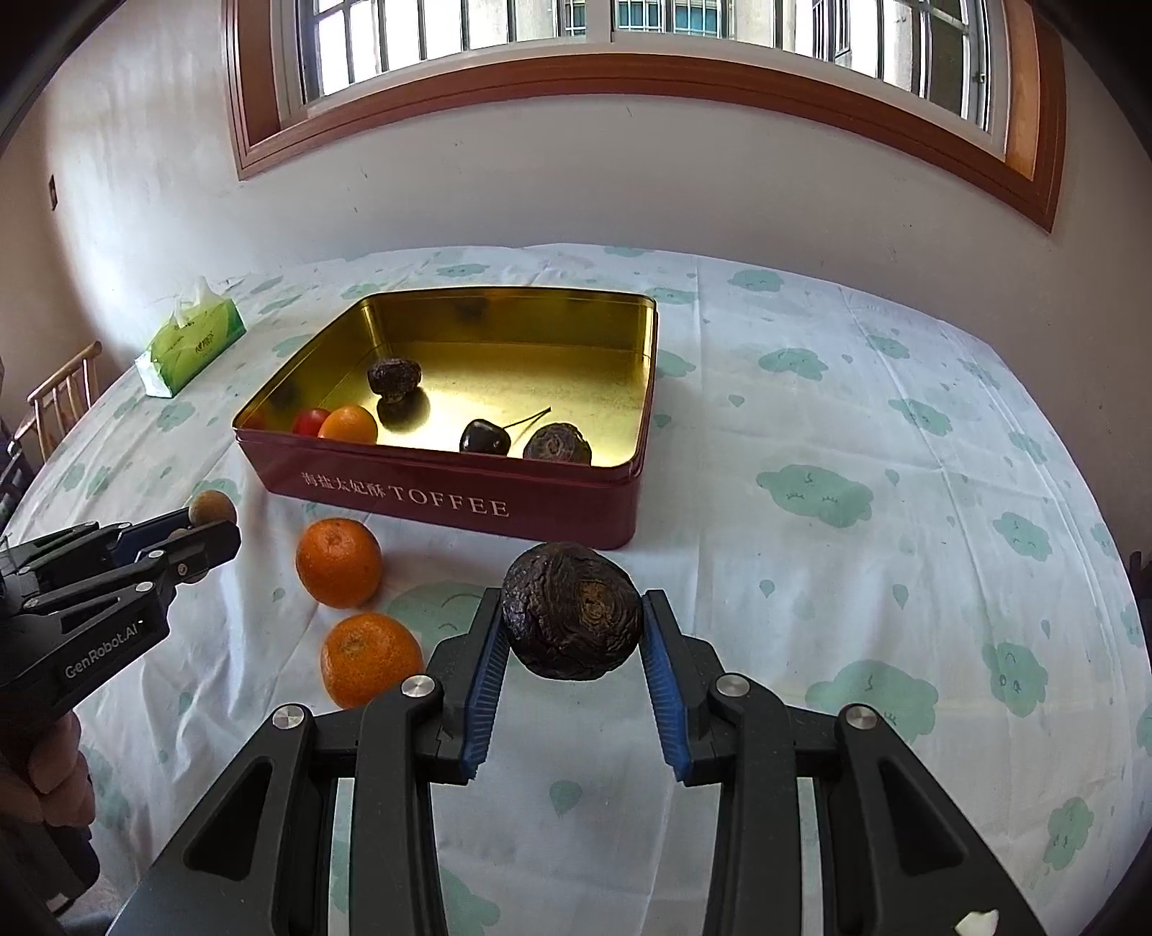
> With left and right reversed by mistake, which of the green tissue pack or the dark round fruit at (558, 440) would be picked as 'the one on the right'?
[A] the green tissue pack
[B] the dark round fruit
A
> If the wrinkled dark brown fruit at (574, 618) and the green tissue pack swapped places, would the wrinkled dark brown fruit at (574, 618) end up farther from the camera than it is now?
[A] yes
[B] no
A
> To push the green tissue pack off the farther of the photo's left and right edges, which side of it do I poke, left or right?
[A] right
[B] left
B
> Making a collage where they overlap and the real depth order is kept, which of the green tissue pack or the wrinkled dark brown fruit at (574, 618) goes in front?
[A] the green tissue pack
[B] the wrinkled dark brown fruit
B
